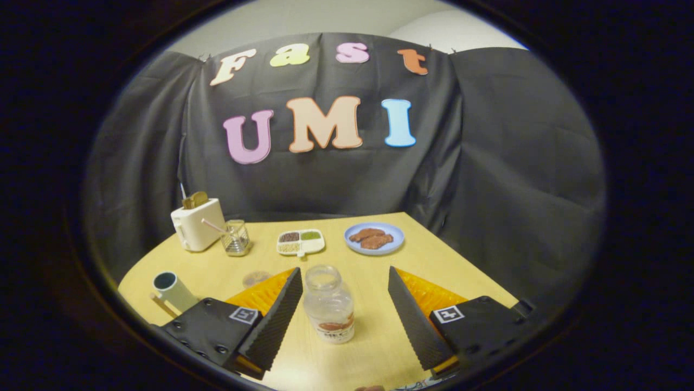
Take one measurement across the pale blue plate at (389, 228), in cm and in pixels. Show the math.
True size ≈ 18.0 cm
Opposite edges: (344, 238), (404, 238)
Size in the image = 404 - 344 = 60 px
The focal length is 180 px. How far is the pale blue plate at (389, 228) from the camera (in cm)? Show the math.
Distance from the camera = focal length · true size / size in the image = 180 · 18.0 / 60 = 54.0 cm
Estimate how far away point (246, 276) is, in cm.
35.1
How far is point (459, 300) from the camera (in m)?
0.079
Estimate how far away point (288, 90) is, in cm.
64.7
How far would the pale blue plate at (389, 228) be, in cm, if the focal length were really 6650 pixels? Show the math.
Distance from the camera = focal length · true size / size in the image = 6650 · 18.0 / 60 = 1995.0 cm
